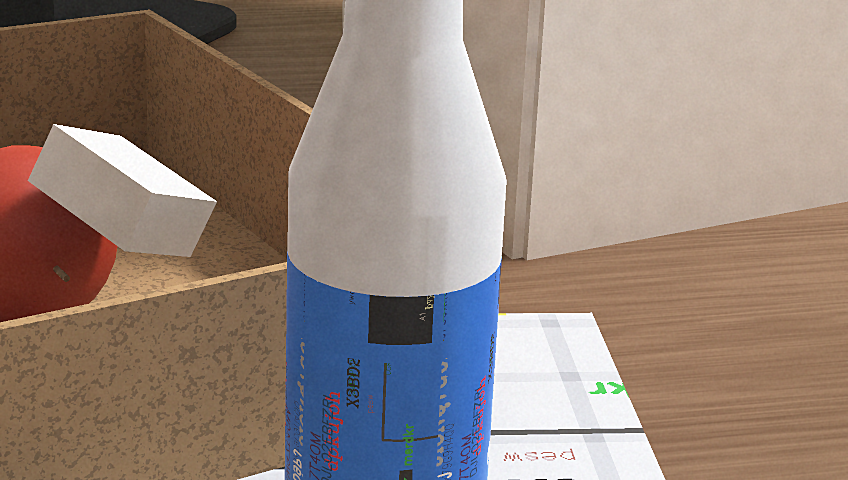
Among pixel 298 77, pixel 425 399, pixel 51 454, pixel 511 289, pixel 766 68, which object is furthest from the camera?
pixel 298 77

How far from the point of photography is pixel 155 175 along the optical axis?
24.70 inches

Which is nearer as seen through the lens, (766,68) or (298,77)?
(766,68)

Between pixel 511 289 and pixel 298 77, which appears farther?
pixel 298 77

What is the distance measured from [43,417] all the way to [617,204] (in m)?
0.328

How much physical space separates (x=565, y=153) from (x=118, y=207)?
227 mm

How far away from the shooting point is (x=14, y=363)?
526 mm

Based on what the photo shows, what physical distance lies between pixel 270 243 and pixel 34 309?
0.453ft

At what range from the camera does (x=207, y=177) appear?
2.650 feet

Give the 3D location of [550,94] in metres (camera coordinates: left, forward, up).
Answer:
(-0.054, 0.742, 0.062)

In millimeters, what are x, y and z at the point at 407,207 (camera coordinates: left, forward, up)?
(4, 448, 8)

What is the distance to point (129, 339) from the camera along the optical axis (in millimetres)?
545

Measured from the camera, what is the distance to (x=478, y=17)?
764 millimetres

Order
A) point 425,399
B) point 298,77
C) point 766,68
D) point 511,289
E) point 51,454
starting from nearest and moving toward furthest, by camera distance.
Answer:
point 425,399 < point 51,454 < point 511,289 < point 766,68 < point 298,77

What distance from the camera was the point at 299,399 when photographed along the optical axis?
0.485m

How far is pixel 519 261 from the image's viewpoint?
0.768 metres

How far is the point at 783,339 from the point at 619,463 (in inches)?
5.16

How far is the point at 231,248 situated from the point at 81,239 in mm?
118

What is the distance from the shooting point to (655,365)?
2.234 ft

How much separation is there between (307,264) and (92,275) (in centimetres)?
21.6

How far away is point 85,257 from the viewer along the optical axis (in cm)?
65.4

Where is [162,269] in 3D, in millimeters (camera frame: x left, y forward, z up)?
(111, 736, -13)

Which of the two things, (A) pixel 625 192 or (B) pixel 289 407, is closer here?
(B) pixel 289 407
